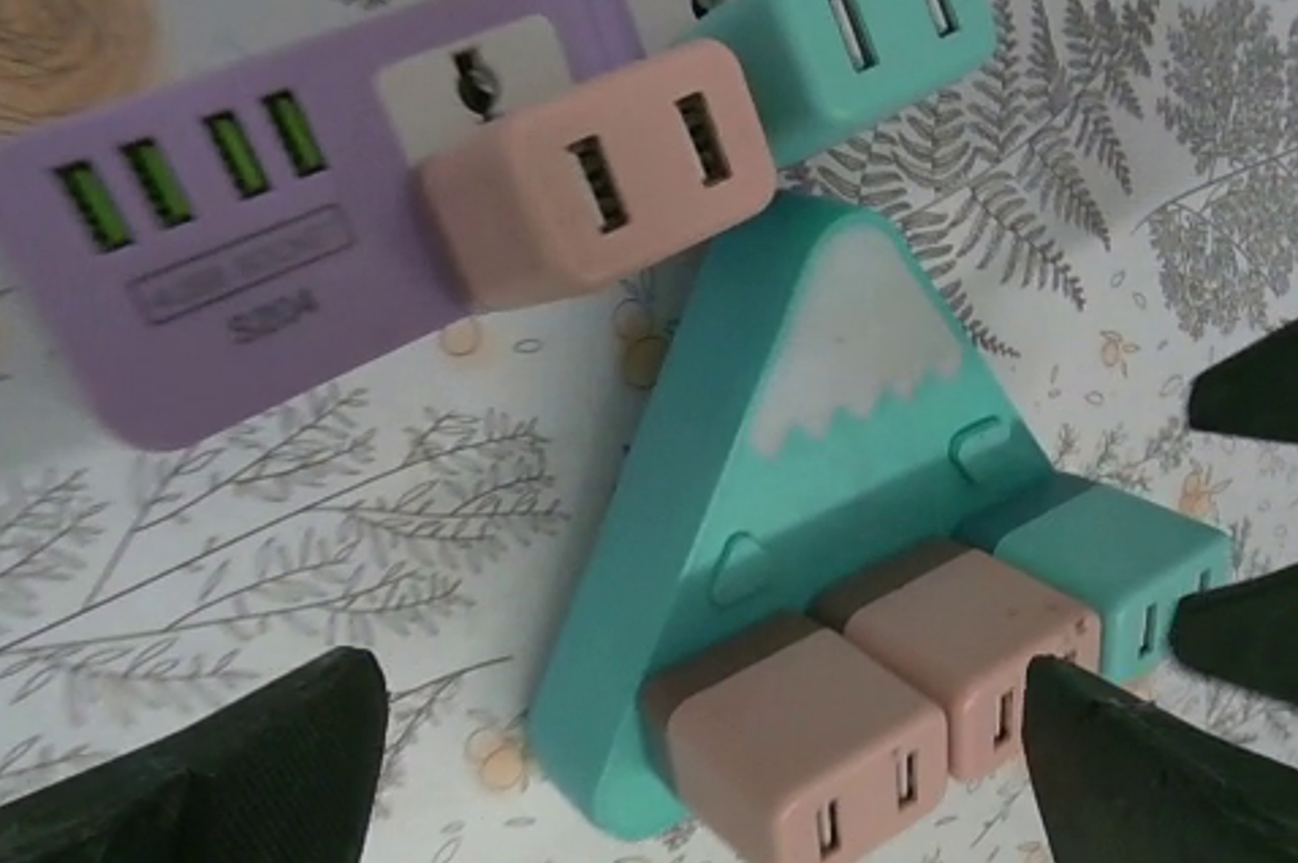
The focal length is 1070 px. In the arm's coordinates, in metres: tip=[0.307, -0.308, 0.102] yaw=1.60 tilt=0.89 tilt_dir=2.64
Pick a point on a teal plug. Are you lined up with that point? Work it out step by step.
Teal plug: pixel (878, 20)
Where the gripper would land, going straight down: (477, 581)
Offset right in the picture ≈ 0.036 m
Offset up in the picture ≈ 0.095 m
Picture right, in the arm's axes = (cos(yaw), sin(yaw)) = (cos(1.60), sin(1.60)) = (-0.029, 1.000)
Picture up, in the arm's axes = (-sin(yaw), cos(yaw)) = (-1.000, -0.029)
Move = offset right × picture right + offset up × picture up = 0.036 × (-0.029, 1.000) + 0.095 × (-1.000, -0.029) = (-0.096, 0.033) m
Goal = tip + move = (0.307, -0.308) + (-0.096, 0.033) = (0.211, -0.275) m
Length of the move = √((-0.096)² + 0.033²) = 0.102 m
Lined up (within 0.02 m)? 0.102 ≥ 0.02, so no
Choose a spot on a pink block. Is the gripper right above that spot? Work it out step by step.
Pink block: pixel (587, 185)
Where the gripper would land, going straight down: (477, 581)
Offset right in the picture ≈ -0.011 m (measured in the arm's xy plane; from this camera angle, the point appears right of the landing spot)
Offset up in the picture ≈ 0.066 m
Picture right, in the arm's axes = (cos(yaw), sin(yaw)) = (cos(1.60), sin(1.60)) = (-0.029, 1.000)
Picture up, in the arm's axes = (-sin(yaw), cos(yaw)) = (-1.000, -0.029)
Move = offset right × picture right + offset up × picture up = -0.011 × (-0.029, 1.000) + 0.066 × (-1.000, -0.029) = (-0.066, -0.013) m
Goal = tip + move = (0.307, -0.308) + (-0.066, -0.013) = (0.241, -0.321) m
Length of the move = √((-0.066)² + (-0.013)²) = 0.067 m
Lined up (within 0.02 m)? 0.067 ≥ 0.02, so no
